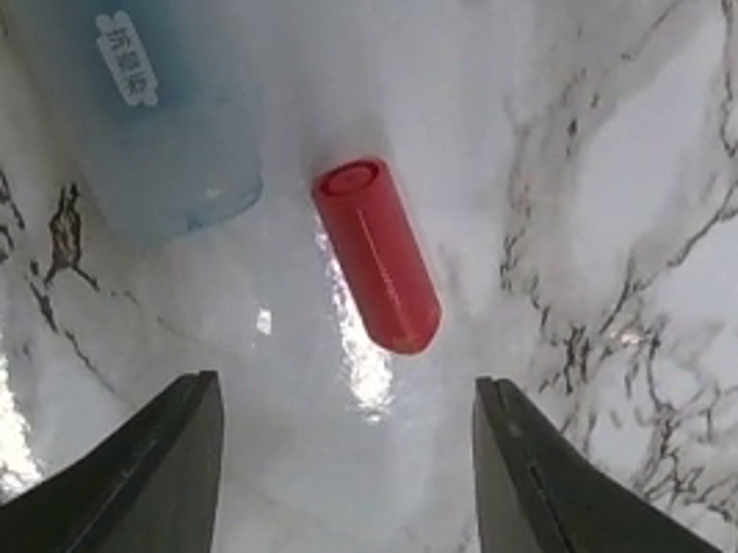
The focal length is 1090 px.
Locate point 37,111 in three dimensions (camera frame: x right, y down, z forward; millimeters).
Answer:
(-46, -23, 150)

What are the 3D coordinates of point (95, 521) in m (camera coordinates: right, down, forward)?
(-0.024, 0.021, 0.095)

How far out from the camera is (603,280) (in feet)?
0.62

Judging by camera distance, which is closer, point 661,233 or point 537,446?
point 537,446

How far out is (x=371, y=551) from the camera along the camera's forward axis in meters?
0.21

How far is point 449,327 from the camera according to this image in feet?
0.61

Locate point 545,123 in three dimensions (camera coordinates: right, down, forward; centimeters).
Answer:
(2.8, -2.4, 16.9)

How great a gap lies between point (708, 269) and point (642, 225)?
1.8 cm

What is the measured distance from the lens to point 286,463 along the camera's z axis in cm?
19.3

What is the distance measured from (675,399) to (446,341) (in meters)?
0.05

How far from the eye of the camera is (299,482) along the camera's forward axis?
0.20 metres

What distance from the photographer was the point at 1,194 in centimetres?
15.5

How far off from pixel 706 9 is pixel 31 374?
12.0cm

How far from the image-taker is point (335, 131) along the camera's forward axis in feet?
0.53

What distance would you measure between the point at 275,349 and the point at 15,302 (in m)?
0.04

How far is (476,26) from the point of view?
0.16 m

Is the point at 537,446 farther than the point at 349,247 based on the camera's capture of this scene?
No

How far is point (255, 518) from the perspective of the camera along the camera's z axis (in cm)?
19.8

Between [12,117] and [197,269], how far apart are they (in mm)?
36

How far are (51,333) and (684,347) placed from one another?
11.3 cm
